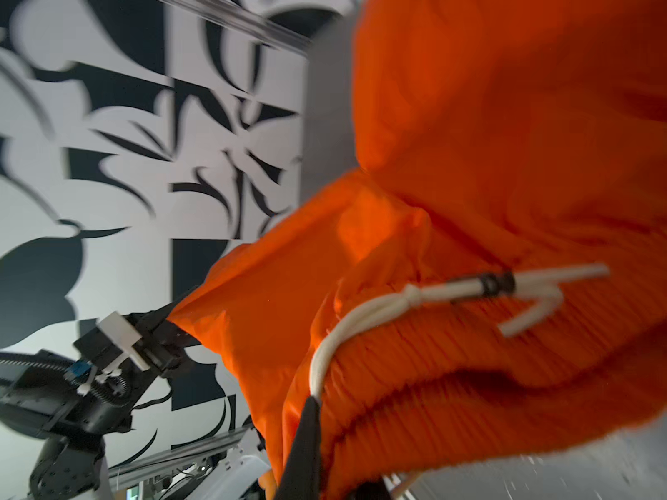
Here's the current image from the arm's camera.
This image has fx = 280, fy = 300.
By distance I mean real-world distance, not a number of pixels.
- Let me check the distance from the point at x=18, y=173 to the point at x=76, y=226.
- Roughly 11.7 cm.
- Tell me how far into the scene the point at x=253, y=106 sits, measured from the camera.
- Roughly 70.8 cm.
- farther from camera: the point at x=84, y=292 or the point at x=18, y=173?
- The point at x=84, y=292.
- Give me the depth of the point at x=33, y=209.
- Roughly 54.3 cm.
- What's the z-distance of the point at x=76, y=226 from the camera?
- Roughly 57.9 cm.
- Is the point at x=327, y=62 at less than 30 cm from the camera?
- No.
- Estimate how far the point at x=33, y=209 lies from the point at x=253, y=106 in the physical scene.
- Roughly 48.1 cm.
